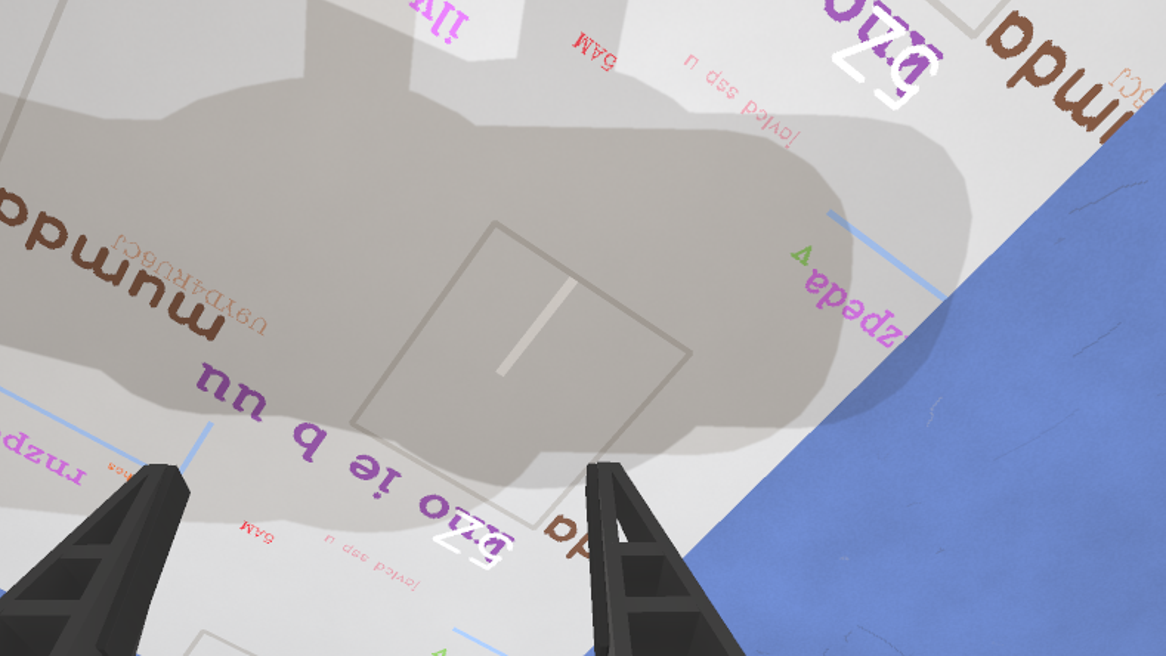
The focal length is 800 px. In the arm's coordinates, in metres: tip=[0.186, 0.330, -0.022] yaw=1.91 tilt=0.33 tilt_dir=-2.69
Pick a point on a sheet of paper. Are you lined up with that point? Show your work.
Sheet of paper: at (452, 246)
Going straight down, the gripper lands at: (438, 319)
Offset right in the picture: about 0.004 m
Offset up in the picture: about 0.018 m
Picture right, in the arm's axes = (cos(yaw), sin(yaw)) = (cos(1.91), sin(1.91)) = (-0.333, 0.943)
Picture up, in the arm's axes = (-sin(yaw), cos(yaw)) = (-0.943, -0.333)
Move = offset right * picture right + offset up * picture up = 0.004 * (-0.333, 0.943) + 0.018 * (-0.943, -0.333) = (-0.018, -0.002) m
New position = tip + move = (0.186, 0.330) + (-0.018, -0.002) = (0.168, 0.328) m
Length of the move = sqrt((-0.018)^2 + (-0.002)^2) = 0.018 m
Lined up (within 0.02 m)? 0.018 < 0.02, so yes
